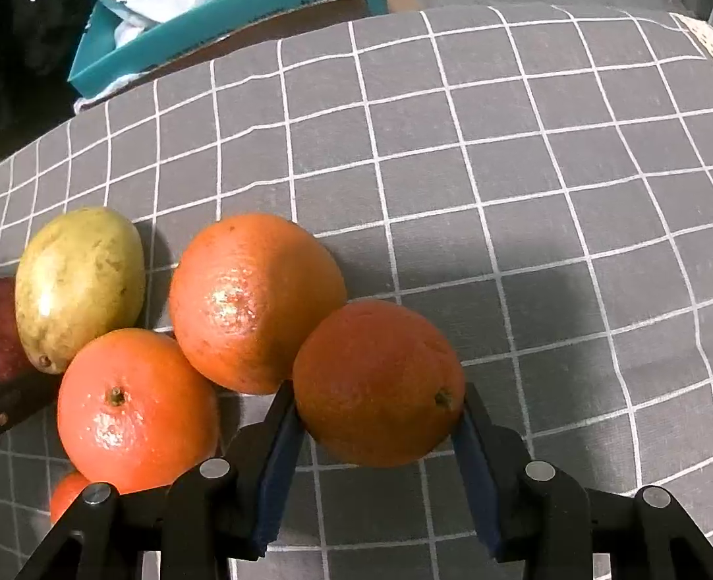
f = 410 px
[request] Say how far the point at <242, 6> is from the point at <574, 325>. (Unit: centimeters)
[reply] Close to 38.7 centimeters.
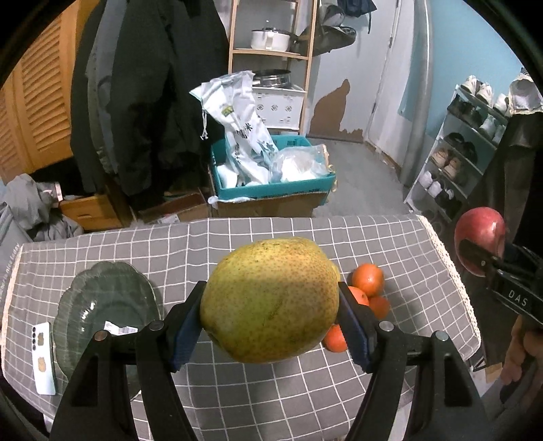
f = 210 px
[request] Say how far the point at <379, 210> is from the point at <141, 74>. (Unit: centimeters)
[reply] Close to 126.2 centimeters.
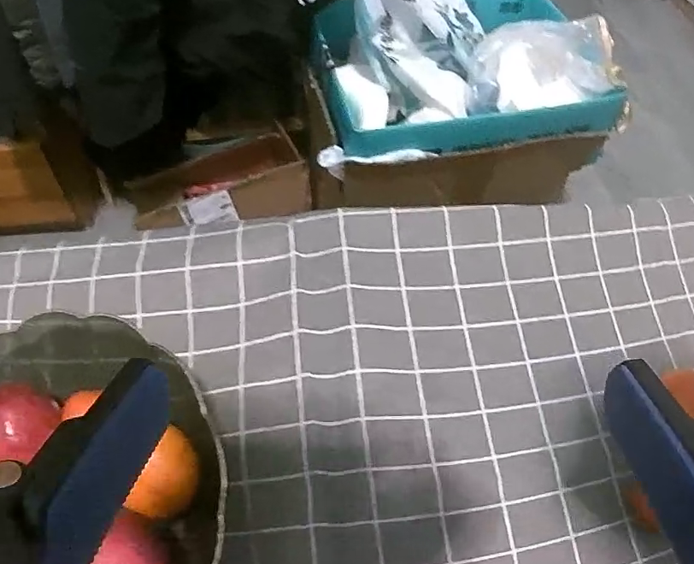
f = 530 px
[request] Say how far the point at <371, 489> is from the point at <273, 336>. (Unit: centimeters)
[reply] Close to 12.2 centimeters.
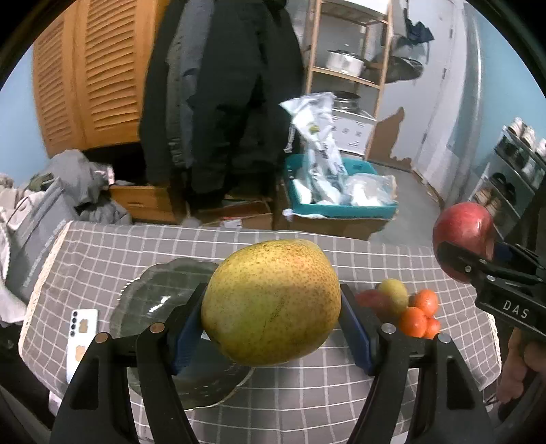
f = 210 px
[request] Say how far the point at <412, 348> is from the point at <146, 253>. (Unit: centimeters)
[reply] Close to 44.0 centimeters.
